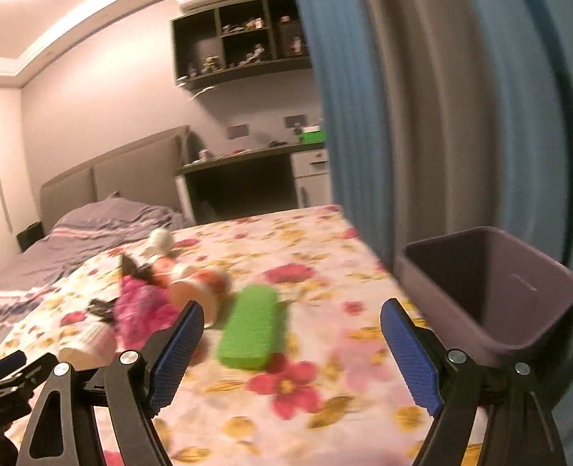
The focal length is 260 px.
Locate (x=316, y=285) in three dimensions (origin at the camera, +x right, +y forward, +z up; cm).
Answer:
(4.4, 38.1, -7.7)

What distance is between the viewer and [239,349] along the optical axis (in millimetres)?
247

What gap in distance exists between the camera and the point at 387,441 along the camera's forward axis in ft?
0.466

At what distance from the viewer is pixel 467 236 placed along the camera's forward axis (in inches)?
14.26

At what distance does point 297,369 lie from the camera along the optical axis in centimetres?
23.6

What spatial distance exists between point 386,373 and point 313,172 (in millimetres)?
1398

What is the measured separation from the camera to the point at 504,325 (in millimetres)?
330

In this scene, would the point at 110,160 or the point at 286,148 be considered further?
the point at 110,160

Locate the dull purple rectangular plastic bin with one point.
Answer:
(498, 294)

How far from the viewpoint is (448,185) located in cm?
43.4

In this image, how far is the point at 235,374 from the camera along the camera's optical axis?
9.42 inches

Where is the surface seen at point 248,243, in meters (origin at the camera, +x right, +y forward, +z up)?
(-0.086, 0.578, -0.024)

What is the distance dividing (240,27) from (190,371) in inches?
83.98

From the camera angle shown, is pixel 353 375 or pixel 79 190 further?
pixel 79 190

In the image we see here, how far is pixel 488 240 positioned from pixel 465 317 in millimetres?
262

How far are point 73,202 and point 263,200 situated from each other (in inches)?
71.12

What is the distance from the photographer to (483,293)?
0.386 metres

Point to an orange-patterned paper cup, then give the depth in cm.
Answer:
[205, 288], 30.9 cm

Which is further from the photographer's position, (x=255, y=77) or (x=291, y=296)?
(x=255, y=77)
